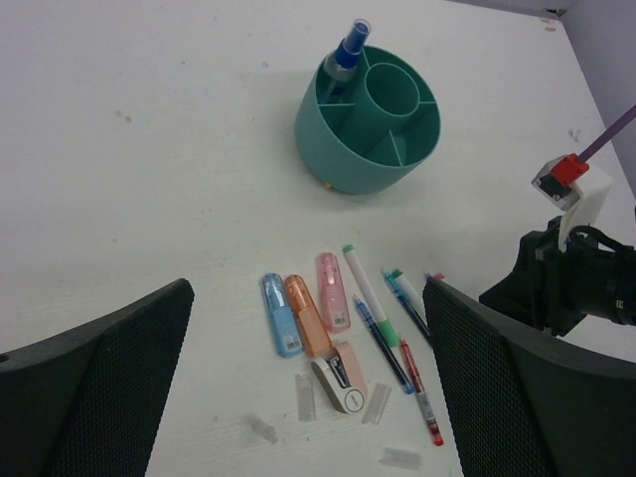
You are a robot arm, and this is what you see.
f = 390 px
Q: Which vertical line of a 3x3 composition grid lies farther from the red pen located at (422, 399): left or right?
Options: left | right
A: left
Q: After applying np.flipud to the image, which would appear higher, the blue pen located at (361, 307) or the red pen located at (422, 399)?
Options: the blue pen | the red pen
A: the red pen
